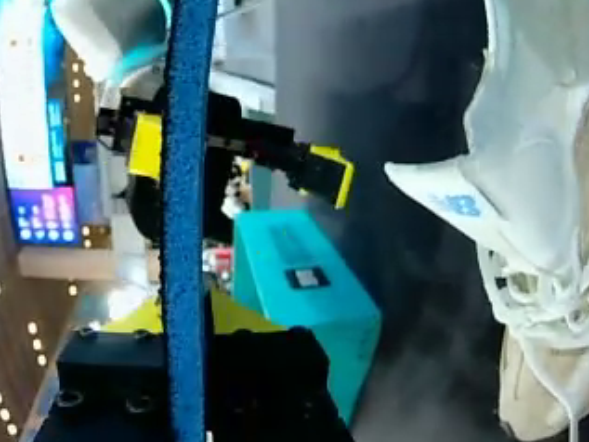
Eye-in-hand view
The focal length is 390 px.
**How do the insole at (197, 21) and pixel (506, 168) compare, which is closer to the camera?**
The insole at (197, 21)

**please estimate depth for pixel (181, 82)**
56 mm

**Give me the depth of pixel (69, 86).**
5361 mm

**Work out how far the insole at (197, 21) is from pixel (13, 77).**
7078 mm

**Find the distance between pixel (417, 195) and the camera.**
132 mm

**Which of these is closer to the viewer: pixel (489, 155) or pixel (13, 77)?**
Pixel (489, 155)

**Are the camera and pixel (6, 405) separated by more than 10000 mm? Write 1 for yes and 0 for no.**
0

